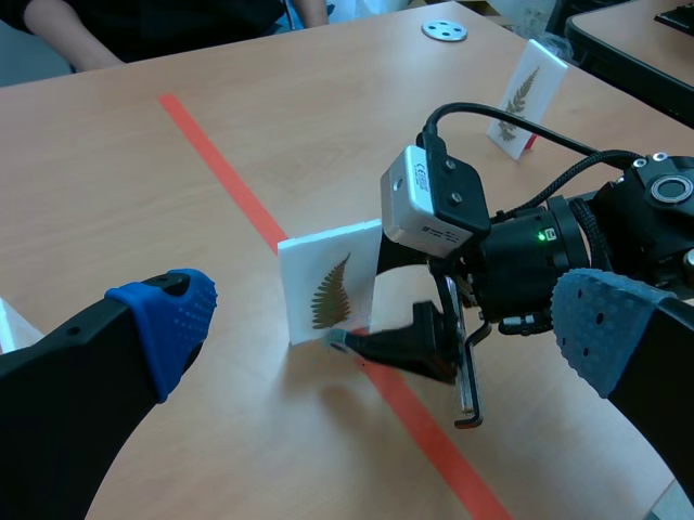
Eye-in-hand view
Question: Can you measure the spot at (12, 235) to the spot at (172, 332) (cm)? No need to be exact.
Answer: 35cm or so.

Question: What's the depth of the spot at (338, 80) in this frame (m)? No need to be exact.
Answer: That's 0.53m.

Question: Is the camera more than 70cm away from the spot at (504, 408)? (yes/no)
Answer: No.

